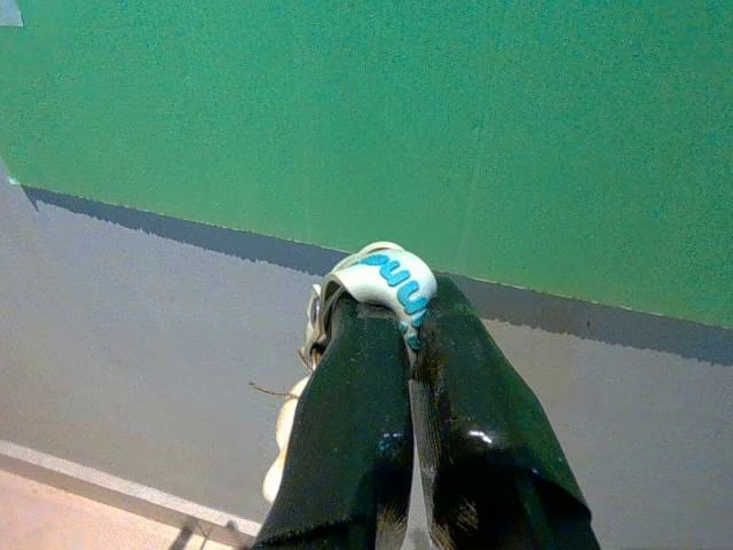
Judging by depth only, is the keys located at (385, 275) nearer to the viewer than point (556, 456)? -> Nope.
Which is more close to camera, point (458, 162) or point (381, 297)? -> Point (381, 297).
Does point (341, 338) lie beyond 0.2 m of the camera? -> Nope.
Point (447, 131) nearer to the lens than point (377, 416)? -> Nope.
